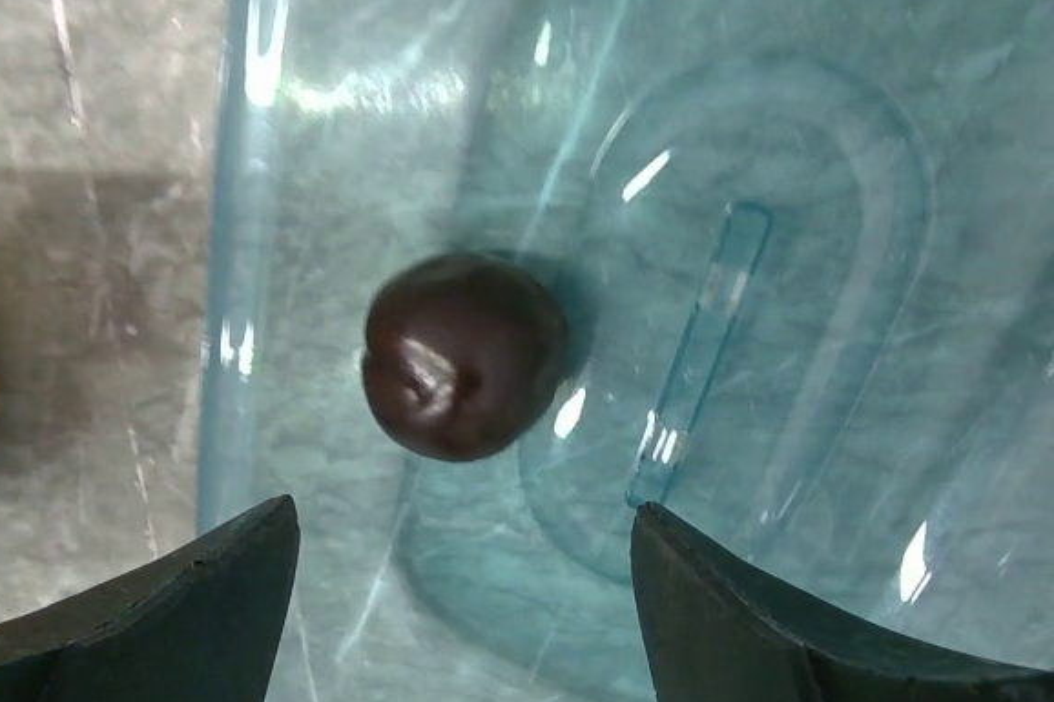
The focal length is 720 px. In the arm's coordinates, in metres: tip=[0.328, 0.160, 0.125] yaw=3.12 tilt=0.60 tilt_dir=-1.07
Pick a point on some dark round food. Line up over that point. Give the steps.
Dark round food: at (464, 358)
Spot straight below the gripper: (550, 406)
Offset right in the picture ≈ -0.020 m
Offset up in the picture ≈ 0.018 m
Picture right, in the arm's axes = (cos(yaw), sin(yaw)) = (cos(3.12), sin(3.12)) = (-1.000, 0.022)
Picture up, in the arm's axes = (-sin(yaw), cos(yaw)) = (-0.022, -1.000)
Move = offset right × picture right + offset up × picture up = -0.020 × (-1.000, 0.022) + 0.018 × (-0.022, -1.000) = (0.020, -0.018) m
New position = tip + move = (0.328, 0.160) + (0.020, -0.018) = (0.348, 0.142) m
Length of the move = √(0.020² + (-0.018)²) = 0.027 m
Already lined up (within 0.02 m)? 0.027 ≥ 0.02, so no
